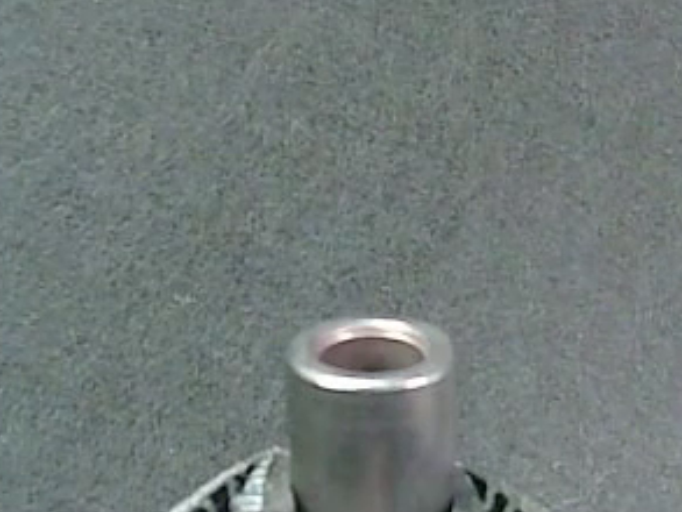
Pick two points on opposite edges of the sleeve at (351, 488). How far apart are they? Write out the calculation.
Real size ≈ 1.8 cm
Edge pixels: (294, 491), (454, 485)
Size in the image = √((454 − 294)² + (491 − 485)²) = 160 px
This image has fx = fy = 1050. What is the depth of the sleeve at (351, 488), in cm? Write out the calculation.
Depth = focal length × real size / size in the image = 1050 × 1.8 / 160 = 11.8 cm
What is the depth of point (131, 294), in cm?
21.8
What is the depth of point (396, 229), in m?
0.244
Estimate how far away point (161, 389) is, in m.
0.213
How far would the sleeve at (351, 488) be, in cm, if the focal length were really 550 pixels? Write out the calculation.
Depth = focal length × real size / size in the image = 550 × 1.8 / 160 = 6.2 cm
